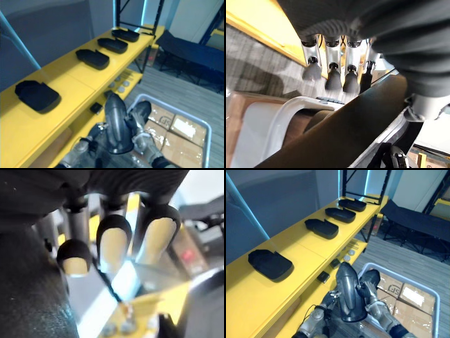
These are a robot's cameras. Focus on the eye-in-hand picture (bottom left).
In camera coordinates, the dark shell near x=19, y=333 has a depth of 4.4 centimeters.
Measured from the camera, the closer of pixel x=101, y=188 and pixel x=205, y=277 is pixel x=101, y=188.
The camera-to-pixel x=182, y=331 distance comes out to 30.0 centimeters.
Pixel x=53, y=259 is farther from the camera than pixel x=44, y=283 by 3.0 centimeters.
